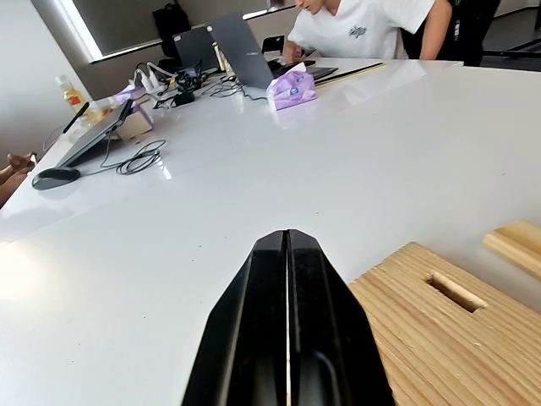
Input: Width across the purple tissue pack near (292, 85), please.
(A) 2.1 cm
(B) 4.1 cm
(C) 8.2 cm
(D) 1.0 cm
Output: (C) 8.2 cm
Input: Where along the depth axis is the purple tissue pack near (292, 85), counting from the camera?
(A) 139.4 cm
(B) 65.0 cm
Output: (B) 65.0 cm
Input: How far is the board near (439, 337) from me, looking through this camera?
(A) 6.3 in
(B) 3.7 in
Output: (A) 6.3 in
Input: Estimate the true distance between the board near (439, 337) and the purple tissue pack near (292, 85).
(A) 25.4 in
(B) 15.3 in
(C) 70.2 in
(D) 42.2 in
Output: (A) 25.4 in
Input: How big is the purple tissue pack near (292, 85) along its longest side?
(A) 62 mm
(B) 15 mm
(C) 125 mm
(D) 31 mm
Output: (C) 125 mm
